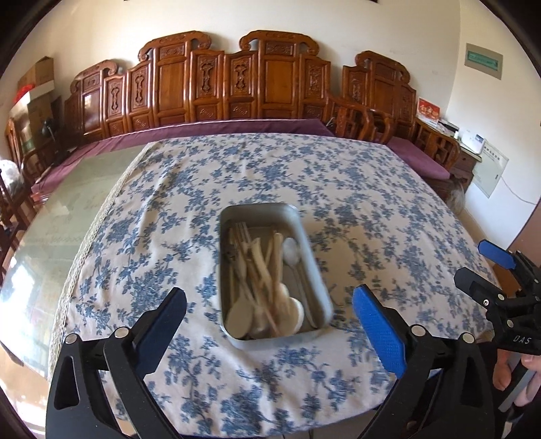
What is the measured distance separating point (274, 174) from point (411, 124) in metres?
1.60

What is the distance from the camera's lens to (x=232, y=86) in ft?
3.58

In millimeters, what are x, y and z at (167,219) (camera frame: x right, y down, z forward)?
(-201, -20, 373)

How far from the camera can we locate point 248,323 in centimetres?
23.8

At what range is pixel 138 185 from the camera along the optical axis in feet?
1.49

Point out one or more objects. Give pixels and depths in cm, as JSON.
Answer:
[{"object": "tablecloth", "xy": [271, 175], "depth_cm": 50.1}, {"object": "utensils", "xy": [267, 280], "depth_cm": 27.4}, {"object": "tray", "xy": [314, 270], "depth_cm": 26.4}]

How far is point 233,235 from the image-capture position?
34.0 cm

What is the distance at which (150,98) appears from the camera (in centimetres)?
103.0

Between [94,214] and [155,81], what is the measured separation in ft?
3.89

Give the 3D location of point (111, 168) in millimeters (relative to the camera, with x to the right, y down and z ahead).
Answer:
(-530, -207, 524)

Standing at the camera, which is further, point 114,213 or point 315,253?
point 114,213

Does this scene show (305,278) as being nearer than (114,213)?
Yes

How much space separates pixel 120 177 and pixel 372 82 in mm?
1647

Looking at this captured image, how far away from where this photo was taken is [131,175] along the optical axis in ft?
1.58

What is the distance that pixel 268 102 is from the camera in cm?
117.6

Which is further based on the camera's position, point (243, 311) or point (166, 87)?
point (166, 87)

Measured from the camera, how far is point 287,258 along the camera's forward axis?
316mm

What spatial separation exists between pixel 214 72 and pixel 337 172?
44.05 inches
